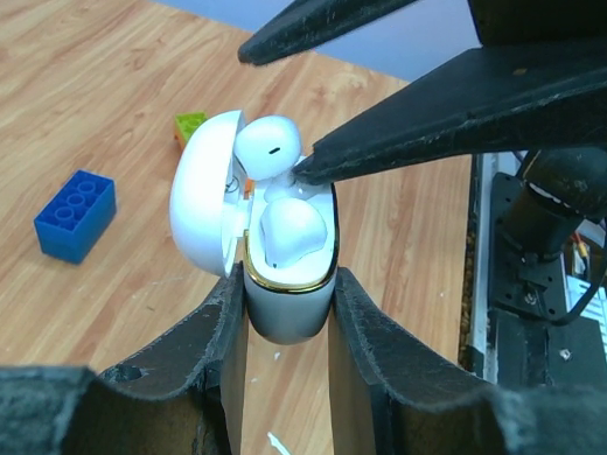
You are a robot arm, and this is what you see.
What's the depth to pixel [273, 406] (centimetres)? It's roughly 35.3 centimetres from the lens.
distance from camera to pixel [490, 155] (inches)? Its depth is about 24.7 inches.
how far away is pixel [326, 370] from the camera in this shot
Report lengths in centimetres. Approximately 38.0 centimetres.
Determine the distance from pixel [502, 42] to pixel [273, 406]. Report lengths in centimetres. 28.2 centimetres
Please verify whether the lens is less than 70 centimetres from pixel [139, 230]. Yes
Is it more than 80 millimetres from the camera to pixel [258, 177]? Yes
